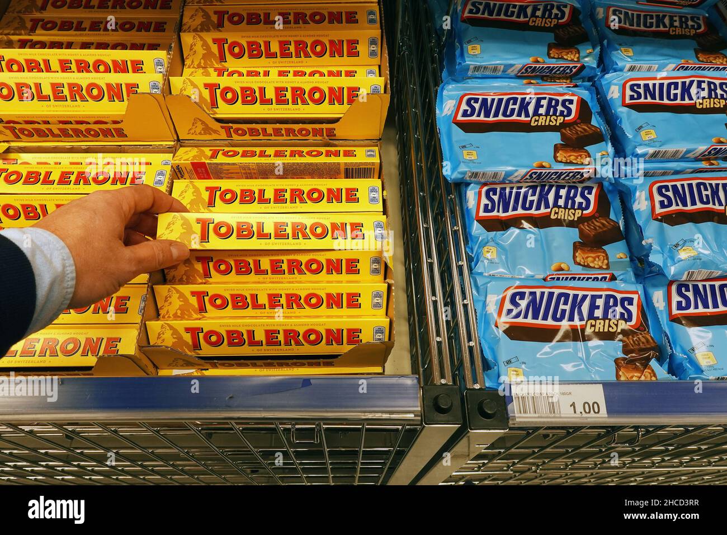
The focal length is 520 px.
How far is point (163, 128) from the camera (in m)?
0.53
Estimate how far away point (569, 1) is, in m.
0.57
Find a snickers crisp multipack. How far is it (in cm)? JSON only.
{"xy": [565, 331], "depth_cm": 48.5}
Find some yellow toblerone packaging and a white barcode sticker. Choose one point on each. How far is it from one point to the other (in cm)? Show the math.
Yellow toblerone packaging: at (268, 336), depth ≈ 48.9 cm
White barcode sticker: at (558, 402), depth ≈ 34.9 cm
Difference in the image plane ≈ 22.2 cm
Depth difference = 48.9 - 34.9 = 14.0 cm
Total distance = sqrt(difference in the image plane^2 + depth difference^2) = sqrt(22.2^2 + 14.0^2) = 26.2 cm
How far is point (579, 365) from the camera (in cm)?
47.1
